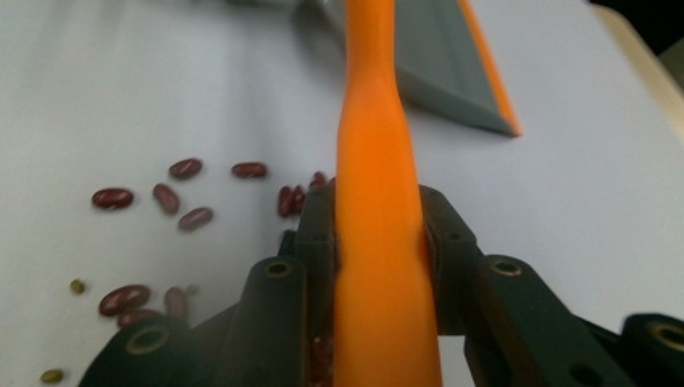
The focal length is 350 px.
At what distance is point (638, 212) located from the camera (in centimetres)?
22.7

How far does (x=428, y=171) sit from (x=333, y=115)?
0.210ft

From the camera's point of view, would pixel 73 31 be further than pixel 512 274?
Yes

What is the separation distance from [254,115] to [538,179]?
0.178 metres

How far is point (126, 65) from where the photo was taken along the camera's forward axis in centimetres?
18.6

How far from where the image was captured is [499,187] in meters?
0.208

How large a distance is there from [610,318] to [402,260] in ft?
0.550

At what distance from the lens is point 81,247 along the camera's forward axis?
0.445 feet

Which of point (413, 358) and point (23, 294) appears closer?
point (413, 358)

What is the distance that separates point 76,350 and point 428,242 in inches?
4.88

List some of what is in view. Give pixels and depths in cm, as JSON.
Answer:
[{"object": "brush", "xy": [379, 200], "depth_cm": 8.7}, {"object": "beans", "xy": [162, 197], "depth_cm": 15.1}, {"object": "dustpan", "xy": [452, 65], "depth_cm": 25.5}]

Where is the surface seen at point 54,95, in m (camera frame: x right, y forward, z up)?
(-0.137, 0.166, 0.047)

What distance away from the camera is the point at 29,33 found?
0.593 feet

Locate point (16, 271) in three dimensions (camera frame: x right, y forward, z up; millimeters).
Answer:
(-118, 127, -28)

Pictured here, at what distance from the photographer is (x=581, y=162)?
0.789 feet

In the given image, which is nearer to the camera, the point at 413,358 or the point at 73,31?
the point at 413,358

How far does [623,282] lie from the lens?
19.3 cm

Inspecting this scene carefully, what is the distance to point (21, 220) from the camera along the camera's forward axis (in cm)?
13.5
